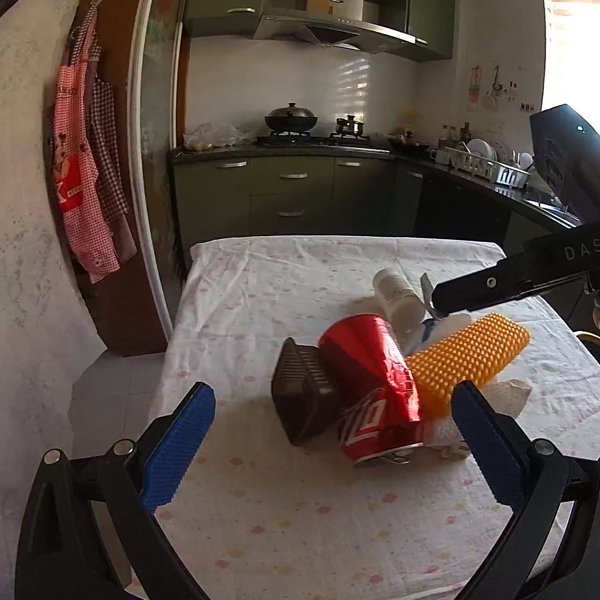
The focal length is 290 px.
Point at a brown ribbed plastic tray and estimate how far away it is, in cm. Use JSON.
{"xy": [304, 390], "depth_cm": 20.0}
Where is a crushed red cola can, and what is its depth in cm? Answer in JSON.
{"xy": [373, 378], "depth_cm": 19.2}
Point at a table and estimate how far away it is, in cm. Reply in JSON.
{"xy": [285, 539], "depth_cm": 15.0}
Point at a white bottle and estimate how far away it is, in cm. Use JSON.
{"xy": [396, 297], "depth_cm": 32.9}
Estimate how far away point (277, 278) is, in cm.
41.6
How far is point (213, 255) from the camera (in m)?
0.424
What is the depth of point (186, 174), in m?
1.233
